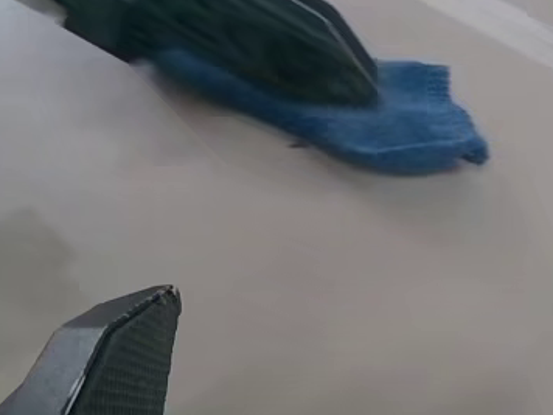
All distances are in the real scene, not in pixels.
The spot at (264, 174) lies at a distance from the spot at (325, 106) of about 0.047 metres.
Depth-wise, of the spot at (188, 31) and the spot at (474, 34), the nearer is the spot at (188, 31).
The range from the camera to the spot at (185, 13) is 0.196 metres.
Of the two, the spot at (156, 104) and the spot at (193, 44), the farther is the spot at (156, 104).
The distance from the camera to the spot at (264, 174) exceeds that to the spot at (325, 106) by 0.036 metres.
